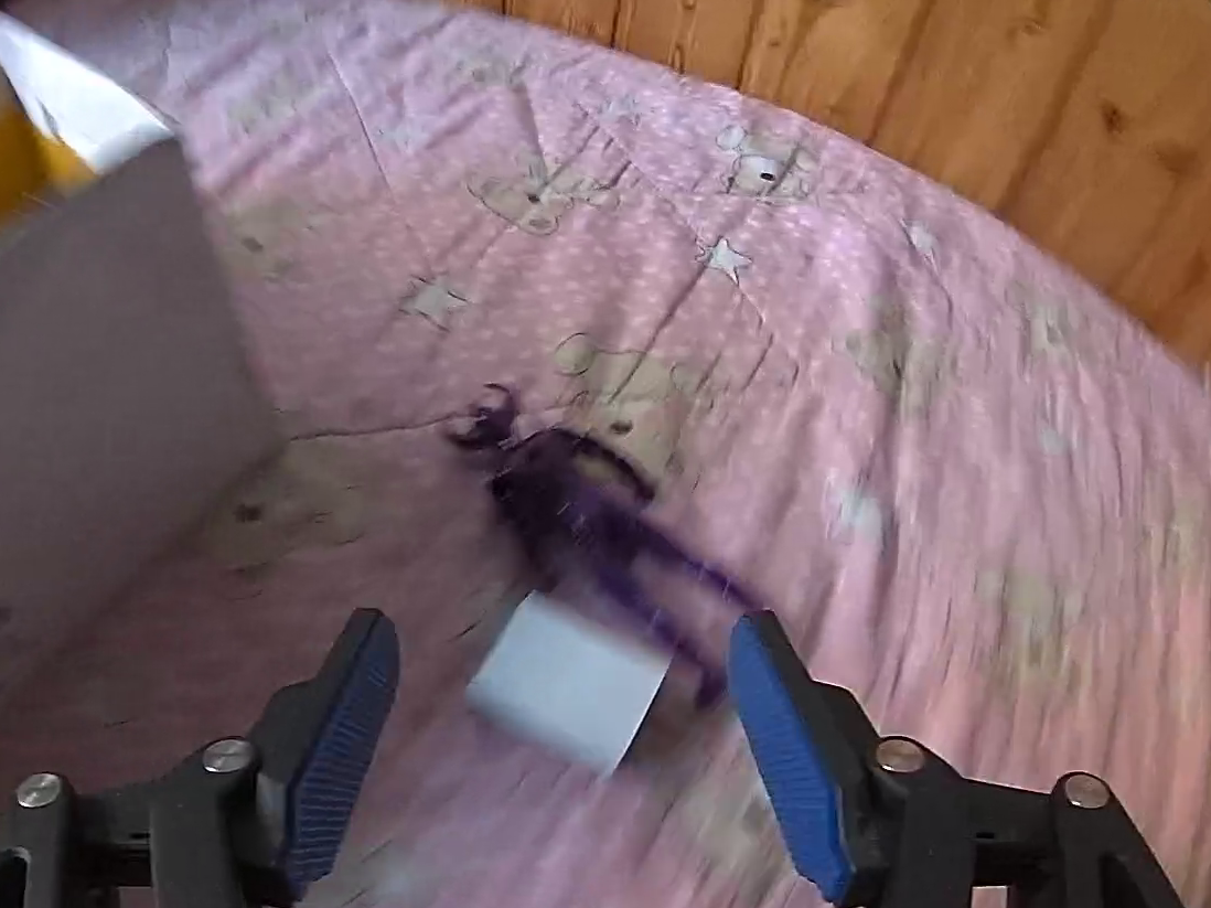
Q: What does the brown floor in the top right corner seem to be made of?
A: Wood
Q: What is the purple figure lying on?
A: A pink fabric with bears and stars
Q: Give me the depth of the small white block at pixel (563, 679). Answer in m.
A: The camera sees the small white block at pixel (563, 679) at a depth of 0.176 meters.
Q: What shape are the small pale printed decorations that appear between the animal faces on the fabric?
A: Five-pointed stars
Q: Edge to edge, how wide is the small white block at pixel (563, 679) (m)?
A: The width across the small white block at pixel (563, 679) works out to 0.046 meters.
